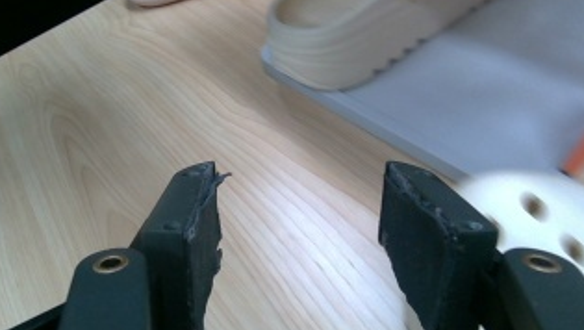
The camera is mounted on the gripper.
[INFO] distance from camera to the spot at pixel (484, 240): 72mm.
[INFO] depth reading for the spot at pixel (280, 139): 290mm.
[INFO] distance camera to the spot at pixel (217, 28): 402mm.
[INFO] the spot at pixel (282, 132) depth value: 295mm.
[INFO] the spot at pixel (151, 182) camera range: 286mm.
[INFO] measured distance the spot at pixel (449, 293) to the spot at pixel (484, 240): 12mm.
